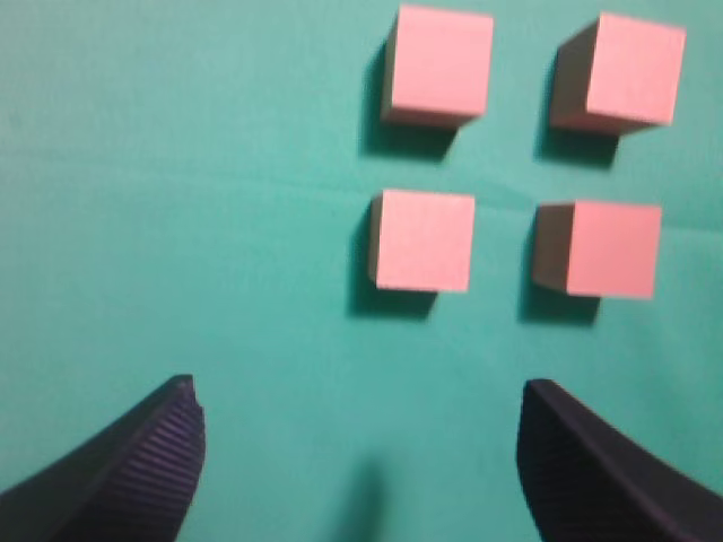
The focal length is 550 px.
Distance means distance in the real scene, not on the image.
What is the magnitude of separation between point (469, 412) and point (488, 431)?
0.036 feet

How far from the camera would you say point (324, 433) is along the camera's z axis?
20.9 centimetres

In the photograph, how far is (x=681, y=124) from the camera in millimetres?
214

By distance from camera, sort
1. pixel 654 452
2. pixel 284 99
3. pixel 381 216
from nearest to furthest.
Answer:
pixel 381 216
pixel 284 99
pixel 654 452

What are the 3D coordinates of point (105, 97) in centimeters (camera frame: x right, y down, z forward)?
(-8.9, -5.3, 19.3)

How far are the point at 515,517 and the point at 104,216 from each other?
0.627 ft

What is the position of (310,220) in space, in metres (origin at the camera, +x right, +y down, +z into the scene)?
(-0.020, -0.011, 0.203)

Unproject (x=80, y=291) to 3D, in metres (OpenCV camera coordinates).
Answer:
(-0.100, 0.015, 0.197)

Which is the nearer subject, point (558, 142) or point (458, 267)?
point (458, 267)

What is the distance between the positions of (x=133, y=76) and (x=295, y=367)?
0.118 metres

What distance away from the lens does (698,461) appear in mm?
224

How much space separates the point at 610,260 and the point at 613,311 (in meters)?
0.041

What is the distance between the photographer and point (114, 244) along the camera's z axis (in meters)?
0.197

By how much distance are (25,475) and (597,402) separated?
0.214 meters

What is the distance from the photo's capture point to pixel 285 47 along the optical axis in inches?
7.79

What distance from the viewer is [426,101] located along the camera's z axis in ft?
0.574

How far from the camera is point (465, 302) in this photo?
211 millimetres

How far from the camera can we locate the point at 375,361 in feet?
0.686

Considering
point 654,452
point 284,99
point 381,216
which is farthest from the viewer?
point 654,452

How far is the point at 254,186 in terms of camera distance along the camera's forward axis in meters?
0.200

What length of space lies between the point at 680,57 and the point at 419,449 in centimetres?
16.4

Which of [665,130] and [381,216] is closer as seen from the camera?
[381,216]

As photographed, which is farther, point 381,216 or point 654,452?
point 654,452
